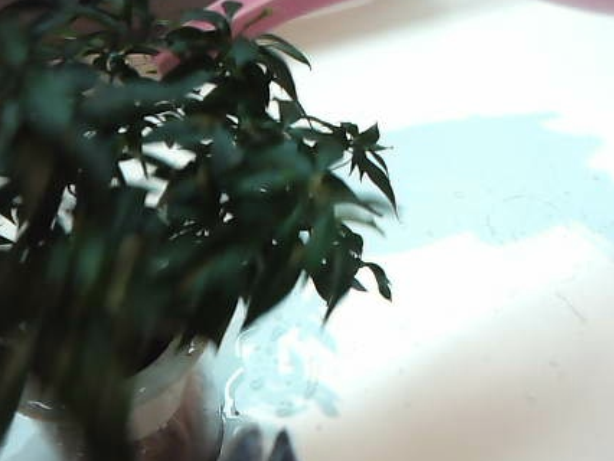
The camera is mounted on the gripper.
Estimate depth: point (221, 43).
0.216 m
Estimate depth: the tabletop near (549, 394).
0.461 m
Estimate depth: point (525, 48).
0.755 m
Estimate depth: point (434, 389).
0.464 m
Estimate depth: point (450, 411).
0.453 m
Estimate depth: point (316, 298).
0.518 m
